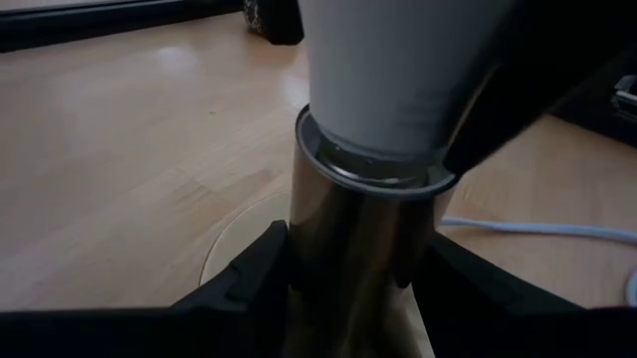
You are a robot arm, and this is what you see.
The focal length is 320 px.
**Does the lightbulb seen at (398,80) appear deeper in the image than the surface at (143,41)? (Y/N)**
N

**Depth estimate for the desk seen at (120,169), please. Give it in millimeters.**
Approximately 157 millimeters.

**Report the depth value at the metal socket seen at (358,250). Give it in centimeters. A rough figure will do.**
Somewhere near 7 centimeters.

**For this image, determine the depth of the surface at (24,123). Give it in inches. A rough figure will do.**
It's 7 inches away.

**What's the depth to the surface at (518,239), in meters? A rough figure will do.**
Maybe 0.17 meters.

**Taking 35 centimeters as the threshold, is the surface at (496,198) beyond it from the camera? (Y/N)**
N

